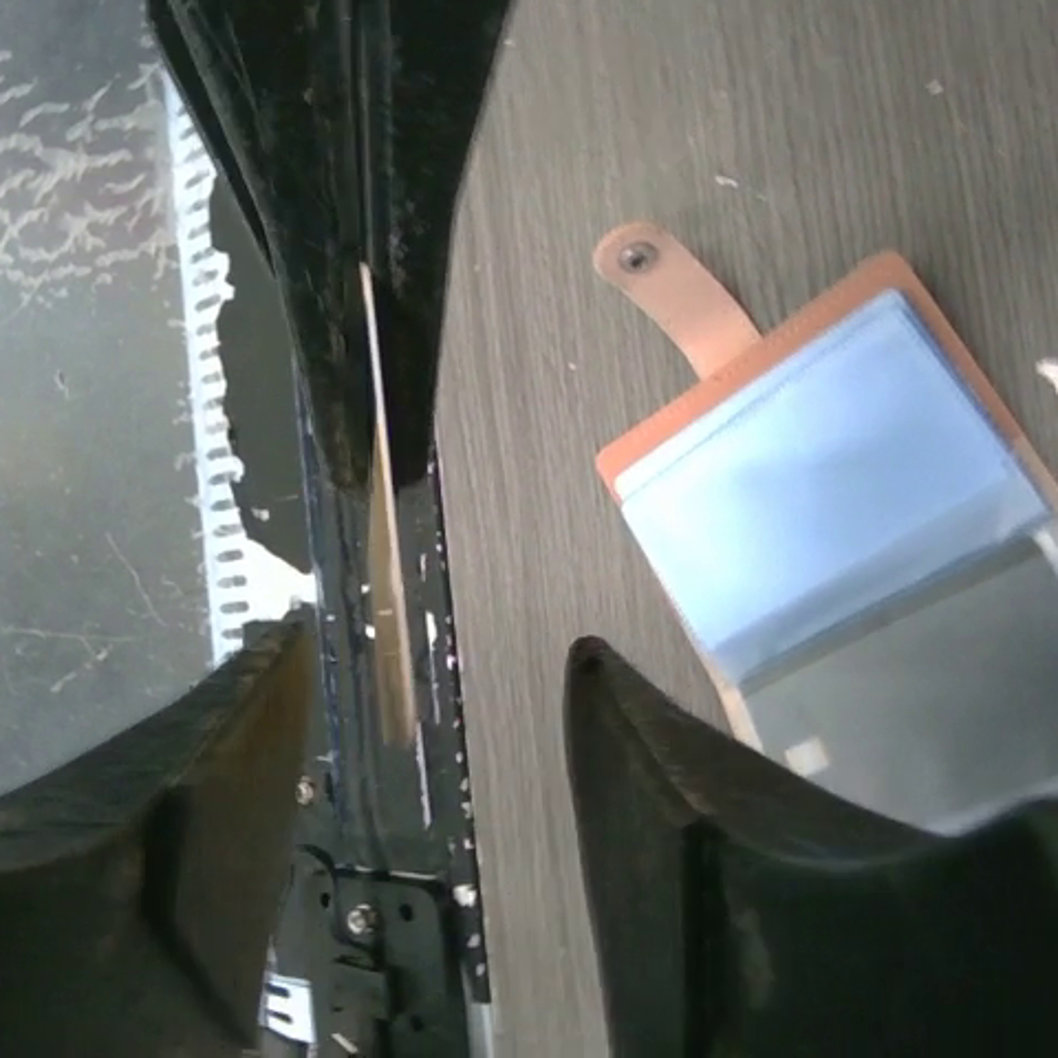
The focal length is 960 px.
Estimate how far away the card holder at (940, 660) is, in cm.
24.8
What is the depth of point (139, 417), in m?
0.438
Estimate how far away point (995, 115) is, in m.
0.239
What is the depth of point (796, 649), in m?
0.262
